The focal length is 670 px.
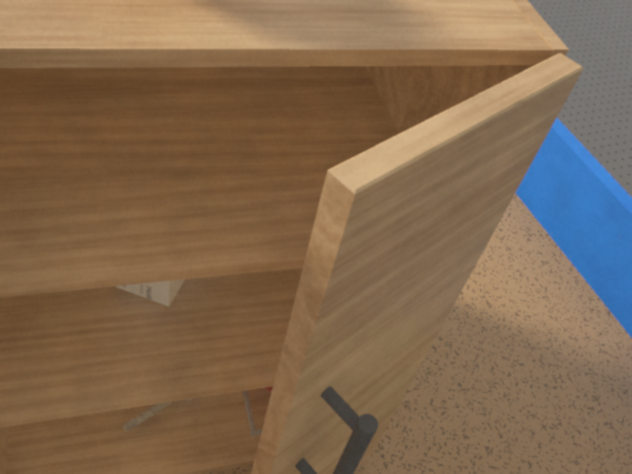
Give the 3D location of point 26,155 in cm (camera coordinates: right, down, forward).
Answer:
(-17.6, -5.0, 40.8)

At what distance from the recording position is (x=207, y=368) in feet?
1.616

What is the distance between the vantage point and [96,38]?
262 millimetres

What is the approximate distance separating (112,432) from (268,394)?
0.145m

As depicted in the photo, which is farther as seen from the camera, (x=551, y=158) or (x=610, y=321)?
(x=551, y=158)

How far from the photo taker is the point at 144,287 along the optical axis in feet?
1.686

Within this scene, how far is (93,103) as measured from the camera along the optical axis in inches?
17.76

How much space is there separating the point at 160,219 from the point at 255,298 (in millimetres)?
166

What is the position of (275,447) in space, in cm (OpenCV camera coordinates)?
(-2.3, 11.9, 38.0)

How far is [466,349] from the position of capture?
732mm

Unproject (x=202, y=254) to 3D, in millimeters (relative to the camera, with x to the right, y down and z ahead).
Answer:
(-64, 10, 381)

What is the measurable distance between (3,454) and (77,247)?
0.279m

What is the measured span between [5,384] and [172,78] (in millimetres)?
242

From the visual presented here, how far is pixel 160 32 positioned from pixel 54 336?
295mm

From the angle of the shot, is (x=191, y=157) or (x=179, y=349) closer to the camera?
(x=191, y=157)

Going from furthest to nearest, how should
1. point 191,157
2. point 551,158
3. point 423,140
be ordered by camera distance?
point 551,158, point 191,157, point 423,140

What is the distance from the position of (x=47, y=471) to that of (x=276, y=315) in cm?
23.6

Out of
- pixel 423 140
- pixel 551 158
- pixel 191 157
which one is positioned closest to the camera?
pixel 423 140

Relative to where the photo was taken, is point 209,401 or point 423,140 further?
point 209,401

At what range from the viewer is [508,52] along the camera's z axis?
313mm

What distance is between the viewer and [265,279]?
55.6 cm

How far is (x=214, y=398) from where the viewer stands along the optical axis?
2.074 feet

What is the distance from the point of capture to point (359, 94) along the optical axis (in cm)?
51.1
